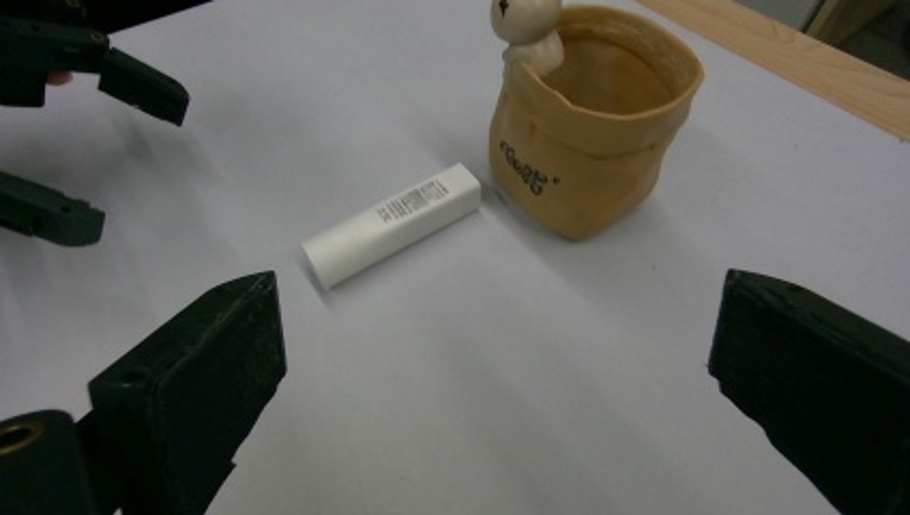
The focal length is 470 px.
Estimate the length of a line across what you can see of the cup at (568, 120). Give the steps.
Real size ~ 8.2 cm
Edge pixels: (492, 120), (683, 120)
Size in pixels = 683 - 492 = 191 px
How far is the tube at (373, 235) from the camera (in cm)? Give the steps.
Real size ~ 8.6 cm
Edge pixels: (312, 267), (476, 183)
Size in pixels = sqrt((476 - 312)**2 + (267 - 183)**2) = 184 px
Depth = focal length * real size / size in pixels = 470 * 8.6 / 184 = 22.0 cm
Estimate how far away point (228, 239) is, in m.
0.238
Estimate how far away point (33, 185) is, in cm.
18.0
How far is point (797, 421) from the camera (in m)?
0.075
